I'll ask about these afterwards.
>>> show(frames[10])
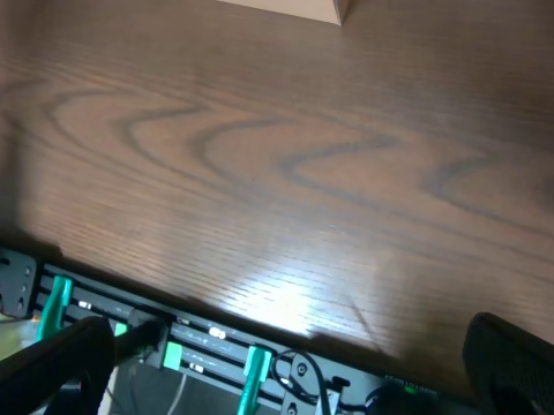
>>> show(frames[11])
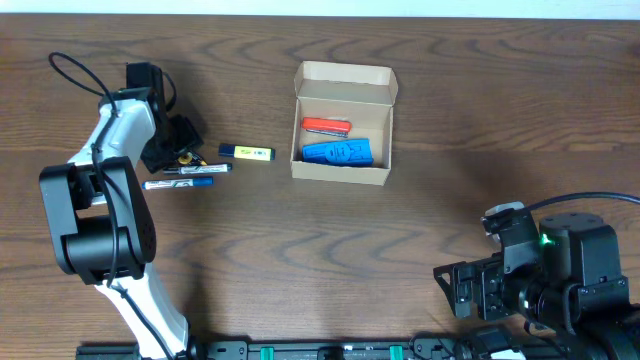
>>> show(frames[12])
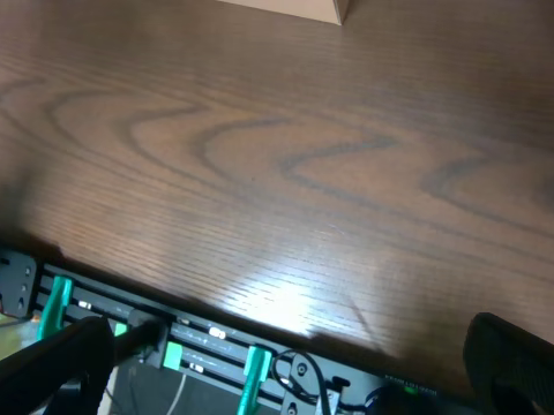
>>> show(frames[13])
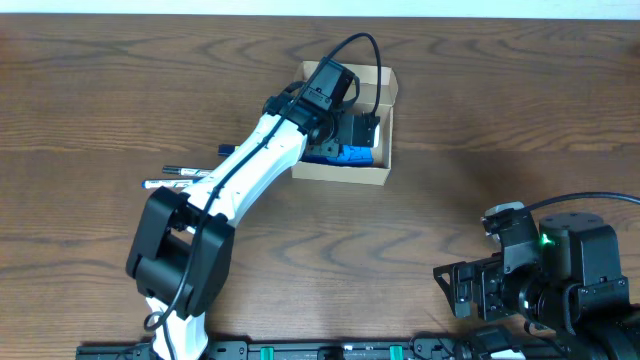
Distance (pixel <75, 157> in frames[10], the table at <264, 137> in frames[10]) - 23 centimetres
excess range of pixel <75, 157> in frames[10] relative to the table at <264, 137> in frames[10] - 6 centimetres
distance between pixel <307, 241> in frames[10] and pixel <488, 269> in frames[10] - 16 centimetres
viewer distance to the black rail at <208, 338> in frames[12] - 37 centimetres
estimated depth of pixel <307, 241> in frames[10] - 36 centimetres
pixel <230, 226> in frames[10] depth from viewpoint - 38 centimetres
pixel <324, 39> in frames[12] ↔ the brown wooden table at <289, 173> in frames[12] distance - 13 centimetres
